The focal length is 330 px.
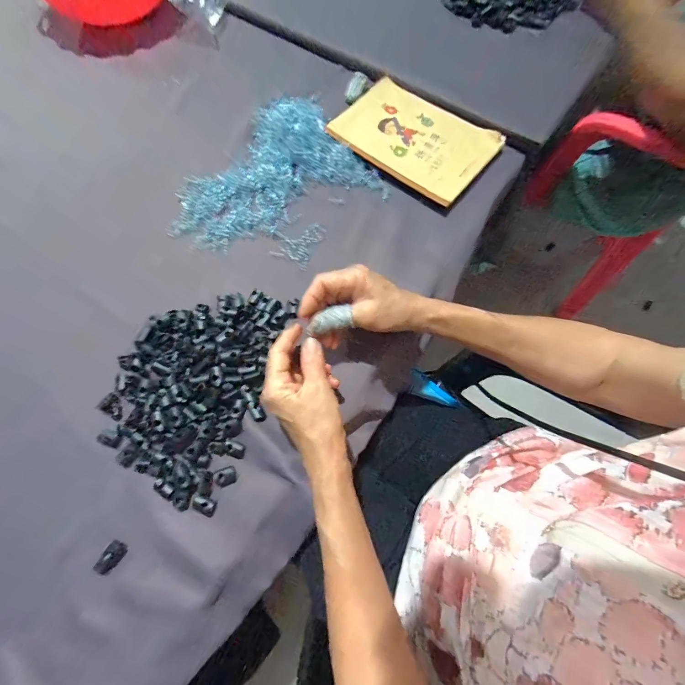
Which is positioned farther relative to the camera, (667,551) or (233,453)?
(233,453)

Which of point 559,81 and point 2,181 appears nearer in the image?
point 2,181

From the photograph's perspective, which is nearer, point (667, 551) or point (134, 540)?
point (667, 551)

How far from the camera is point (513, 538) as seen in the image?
0.891 feet

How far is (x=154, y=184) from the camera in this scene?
1.970ft

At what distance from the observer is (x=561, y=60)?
638mm

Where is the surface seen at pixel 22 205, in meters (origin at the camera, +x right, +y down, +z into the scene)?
(-0.516, -0.221, 0.540)

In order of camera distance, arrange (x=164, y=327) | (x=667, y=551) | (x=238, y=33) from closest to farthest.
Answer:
(x=667, y=551) < (x=164, y=327) < (x=238, y=33)

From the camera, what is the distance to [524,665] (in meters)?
0.195

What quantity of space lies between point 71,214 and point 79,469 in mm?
421

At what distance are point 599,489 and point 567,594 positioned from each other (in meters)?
0.083

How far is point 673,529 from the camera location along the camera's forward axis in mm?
195

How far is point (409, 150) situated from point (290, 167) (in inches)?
6.57

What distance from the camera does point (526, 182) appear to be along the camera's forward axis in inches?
24.46

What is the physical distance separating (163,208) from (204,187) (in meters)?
0.229

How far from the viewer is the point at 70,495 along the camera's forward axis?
1.529 ft

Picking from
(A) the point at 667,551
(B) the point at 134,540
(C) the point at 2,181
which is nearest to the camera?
(A) the point at 667,551

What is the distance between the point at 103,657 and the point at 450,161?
64.8cm

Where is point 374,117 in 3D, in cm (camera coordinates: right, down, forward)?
(4.6, -32.4, 48.1)

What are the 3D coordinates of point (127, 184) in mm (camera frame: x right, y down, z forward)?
(-376, -276, 587)

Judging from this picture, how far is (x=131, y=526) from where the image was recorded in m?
0.323

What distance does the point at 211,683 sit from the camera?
53.4 cm

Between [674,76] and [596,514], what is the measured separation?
0.804m
